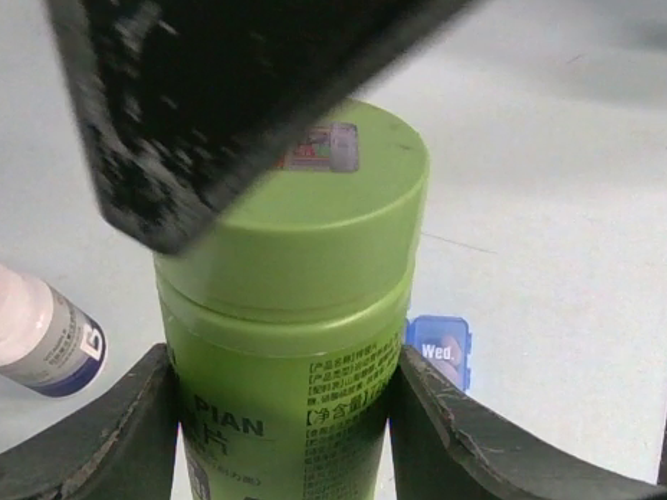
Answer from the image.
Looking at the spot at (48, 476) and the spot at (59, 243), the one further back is the spot at (59, 243).
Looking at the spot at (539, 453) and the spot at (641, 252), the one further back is the spot at (641, 252).
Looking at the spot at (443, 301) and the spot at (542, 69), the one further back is the spot at (542, 69).
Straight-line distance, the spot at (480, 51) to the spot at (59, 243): 30.2 cm.
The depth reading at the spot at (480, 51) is 41.7 cm.
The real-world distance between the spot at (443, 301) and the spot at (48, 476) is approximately 28.1 cm.
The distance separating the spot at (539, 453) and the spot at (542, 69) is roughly 36.2 cm.
